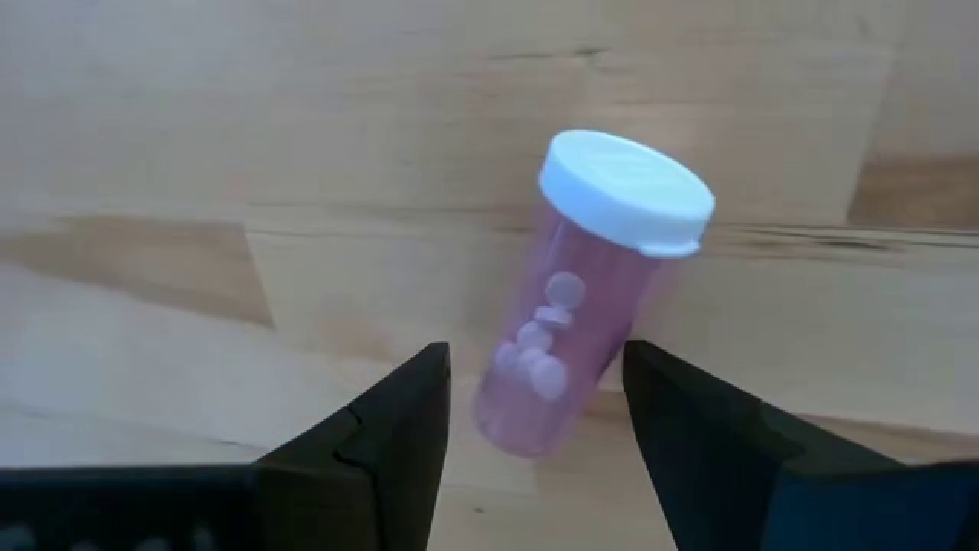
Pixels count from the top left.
### By how much, and which way, is the pink bottle at (574, 312) off to the side of the gripper? Give it in centimeters. Answer in a sentence.
The sideways correction needed to align the end effector with the pink bottle at (574, 312) is 0.3 centimeters right.

### Teleop check: in the wrist view, should I jog up or down to line up with the pink bottle at (574, 312), and how far? Give it in centimeters. Answer in a sentence.
The up/down move of the end effector in its own frame that lines it up with the pink bottle at (574, 312) is 1.9 centimeters up.

